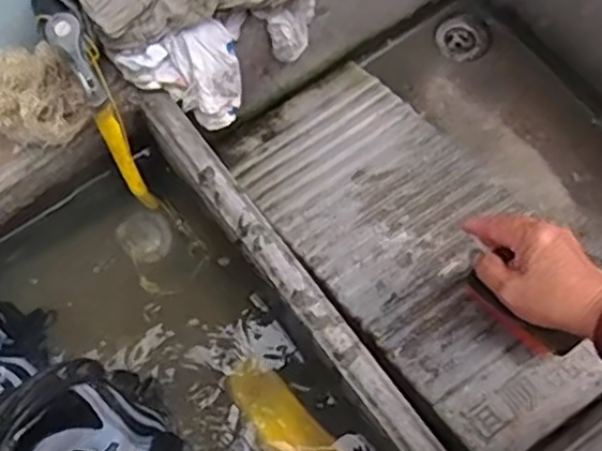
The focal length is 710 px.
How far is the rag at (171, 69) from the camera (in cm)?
71.1
